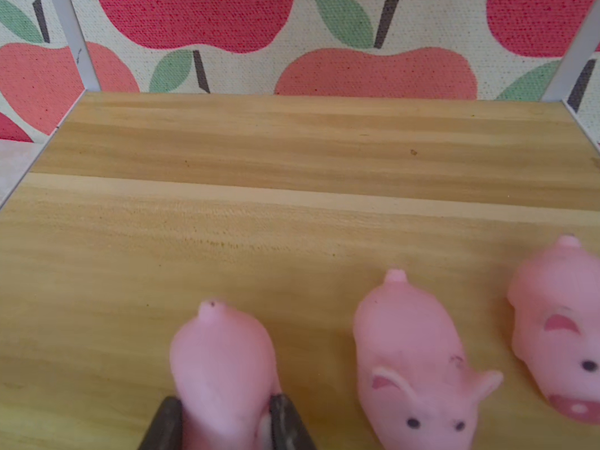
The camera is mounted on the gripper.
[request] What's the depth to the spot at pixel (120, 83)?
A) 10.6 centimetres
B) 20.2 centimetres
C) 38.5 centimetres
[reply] C) 38.5 centimetres
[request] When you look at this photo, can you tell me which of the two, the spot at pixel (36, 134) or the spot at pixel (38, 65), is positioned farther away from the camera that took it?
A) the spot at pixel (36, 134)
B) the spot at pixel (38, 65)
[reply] A) the spot at pixel (36, 134)
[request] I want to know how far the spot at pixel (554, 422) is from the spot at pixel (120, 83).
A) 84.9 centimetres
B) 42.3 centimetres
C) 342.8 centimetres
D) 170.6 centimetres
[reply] B) 42.3 centimetres
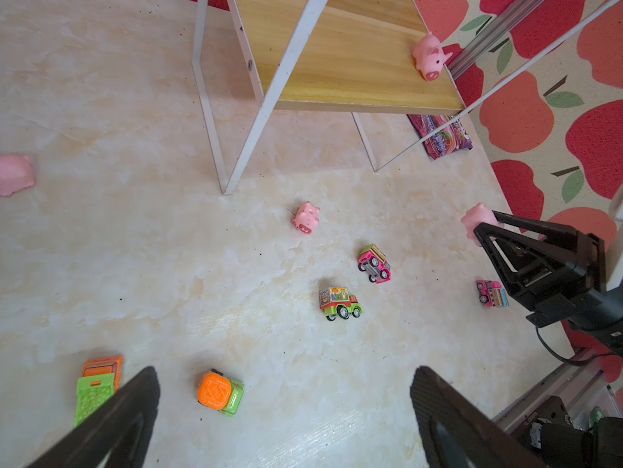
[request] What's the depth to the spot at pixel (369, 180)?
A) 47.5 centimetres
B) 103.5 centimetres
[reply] A) 47.5 centimetres
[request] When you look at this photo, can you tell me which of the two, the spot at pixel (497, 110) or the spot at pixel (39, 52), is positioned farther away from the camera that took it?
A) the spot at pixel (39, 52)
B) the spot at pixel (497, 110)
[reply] B) the spot at pixel (497, 110)
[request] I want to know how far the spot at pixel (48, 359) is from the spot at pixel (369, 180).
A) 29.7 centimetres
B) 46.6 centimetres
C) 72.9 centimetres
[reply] B) 46.6 centimetres
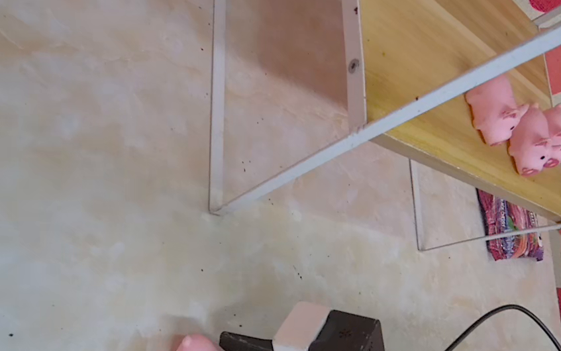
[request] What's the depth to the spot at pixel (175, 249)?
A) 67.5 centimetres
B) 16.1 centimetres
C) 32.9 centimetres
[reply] C) 32.9 centimetres
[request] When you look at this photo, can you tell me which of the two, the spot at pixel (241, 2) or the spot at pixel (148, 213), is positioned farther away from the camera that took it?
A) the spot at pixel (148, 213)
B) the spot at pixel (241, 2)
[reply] B) the spot at pixel (241, 2)
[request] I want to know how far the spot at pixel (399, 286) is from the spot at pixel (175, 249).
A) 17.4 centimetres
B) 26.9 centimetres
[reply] B) 26.9 centimetres
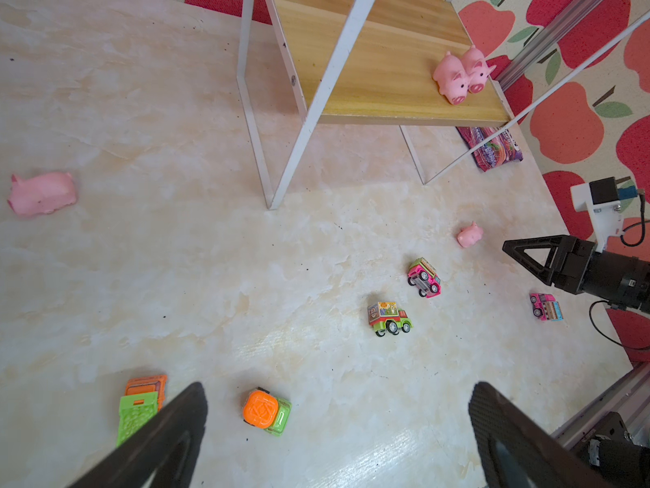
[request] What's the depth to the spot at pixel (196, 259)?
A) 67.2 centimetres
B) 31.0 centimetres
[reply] B) 31.0 centimetres
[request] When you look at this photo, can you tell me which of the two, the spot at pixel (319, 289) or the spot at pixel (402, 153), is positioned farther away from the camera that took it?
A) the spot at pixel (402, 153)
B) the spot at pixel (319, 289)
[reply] A) the spot at pixel (402, 153)
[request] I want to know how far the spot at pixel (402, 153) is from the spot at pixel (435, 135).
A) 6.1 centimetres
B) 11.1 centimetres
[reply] B) 11.1 centimetres
